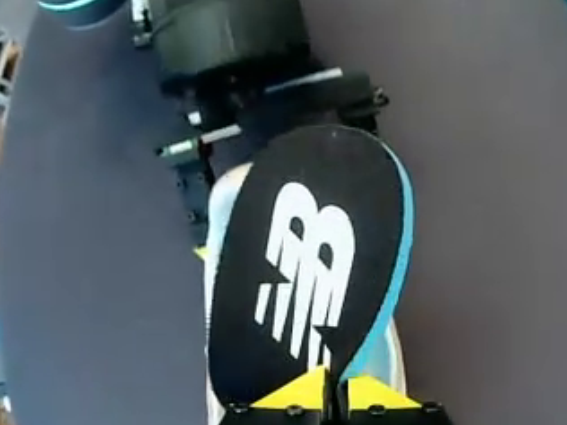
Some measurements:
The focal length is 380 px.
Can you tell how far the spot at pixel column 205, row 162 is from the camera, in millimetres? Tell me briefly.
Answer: Estimated at 221 millimetres.
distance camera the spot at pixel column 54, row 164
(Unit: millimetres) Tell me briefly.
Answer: I'd estimate 339 millimetres.
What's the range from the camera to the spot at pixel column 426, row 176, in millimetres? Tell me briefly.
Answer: It's about 248 millimetres away.
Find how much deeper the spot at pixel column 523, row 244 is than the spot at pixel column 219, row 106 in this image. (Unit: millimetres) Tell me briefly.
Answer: Looks like 33 millimetres.
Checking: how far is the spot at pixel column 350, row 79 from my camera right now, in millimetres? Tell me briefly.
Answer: Looks like 190 millimetres.
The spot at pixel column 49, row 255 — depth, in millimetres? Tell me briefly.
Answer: 321 millimetres from the camera.
